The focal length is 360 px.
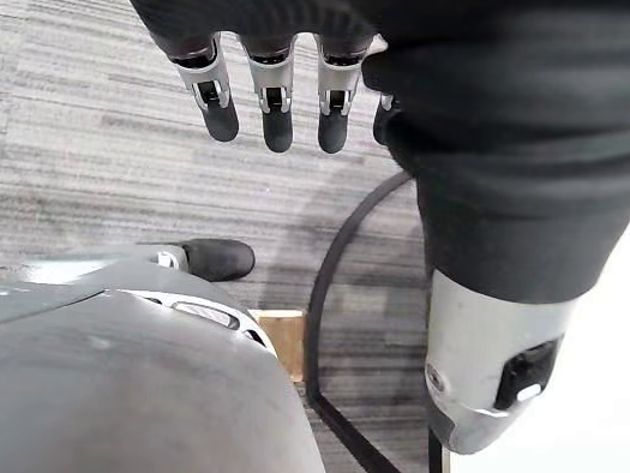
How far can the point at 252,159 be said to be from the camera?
60.8 centimetres

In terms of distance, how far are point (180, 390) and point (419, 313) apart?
1.926 ft

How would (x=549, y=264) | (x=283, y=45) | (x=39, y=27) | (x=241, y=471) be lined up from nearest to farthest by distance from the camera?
(x=549, y=264), (x=241, y=471), (x=283, y=45), (x=39, y=27)

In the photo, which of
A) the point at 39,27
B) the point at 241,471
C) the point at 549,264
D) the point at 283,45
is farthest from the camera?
the point at 39,27

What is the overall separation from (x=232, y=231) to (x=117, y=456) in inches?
20.82

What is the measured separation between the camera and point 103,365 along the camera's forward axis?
0.098 m

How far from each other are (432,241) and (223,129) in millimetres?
143

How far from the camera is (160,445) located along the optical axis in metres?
0.080

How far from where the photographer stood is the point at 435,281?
7.8 centimetres

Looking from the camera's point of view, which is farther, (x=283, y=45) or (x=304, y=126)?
(x=304, y=126)

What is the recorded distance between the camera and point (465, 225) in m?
0.064

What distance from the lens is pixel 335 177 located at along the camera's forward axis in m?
0.640

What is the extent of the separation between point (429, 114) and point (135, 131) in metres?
0.607

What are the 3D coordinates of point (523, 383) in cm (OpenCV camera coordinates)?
(4.4, 3.1, 7.7)

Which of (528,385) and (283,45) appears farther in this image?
(283,45)

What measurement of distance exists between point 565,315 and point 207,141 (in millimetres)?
594

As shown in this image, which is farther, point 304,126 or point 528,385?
point 304,126

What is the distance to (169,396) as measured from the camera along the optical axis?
9.7cm

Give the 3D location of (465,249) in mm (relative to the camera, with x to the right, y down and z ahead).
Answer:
(28, 2, 67)

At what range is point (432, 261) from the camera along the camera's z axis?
76 millimetres

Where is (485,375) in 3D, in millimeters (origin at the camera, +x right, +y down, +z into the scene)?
(36, 30, 78)

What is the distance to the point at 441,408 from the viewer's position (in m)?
0.092

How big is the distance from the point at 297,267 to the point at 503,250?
21.82 inches
